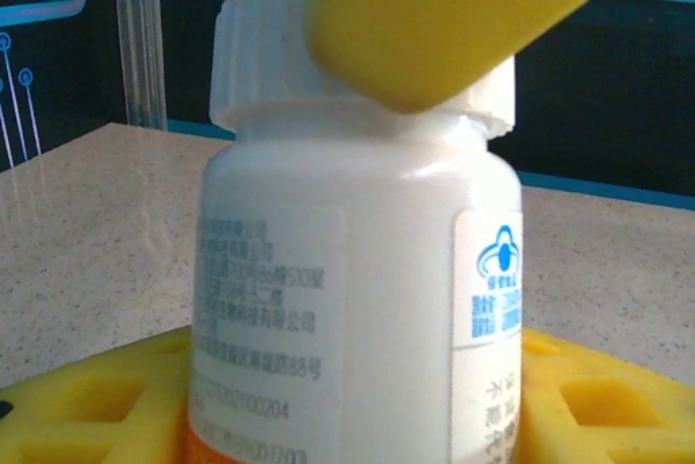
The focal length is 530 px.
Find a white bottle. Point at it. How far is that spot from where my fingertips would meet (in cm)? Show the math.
Where the fingertips would meet: pixel (349, 352), depth ≈ 9.3 cm
White bottle: pixel (358, 273), depth ≈ 5.2 cm
Forward = object depth − fingertip depth = 5.2 − 9.3 = -4.1 cm
Right of the fingertips ≈ 0.0 cm
Down from the fingertips ≈ -2.3 cm
Total distance = √(forward² + right² + down²) = √((-4.1)² + 0.0² + (-2.3)²) = 4.7 cm
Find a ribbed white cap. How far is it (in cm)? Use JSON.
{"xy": [265, 65], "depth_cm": 5.8}
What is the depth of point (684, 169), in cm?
58.2
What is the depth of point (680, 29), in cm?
53.5
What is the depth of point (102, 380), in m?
0.07
